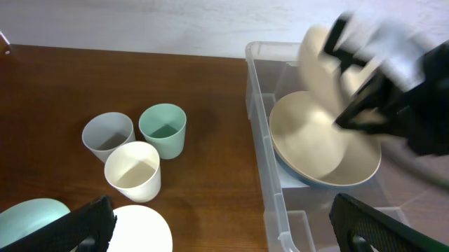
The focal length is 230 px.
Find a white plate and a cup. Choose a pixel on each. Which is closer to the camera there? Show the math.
White plate: pixel (142, 234), depth ≈ 33.2 cm
Cup: pixel (163, 121), depth ≈ 42.1 cm
Comparison: 33.2 < 42.1
Answer: white plate
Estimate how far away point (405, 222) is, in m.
0.38
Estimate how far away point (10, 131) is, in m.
0.44
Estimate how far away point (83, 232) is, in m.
0.07
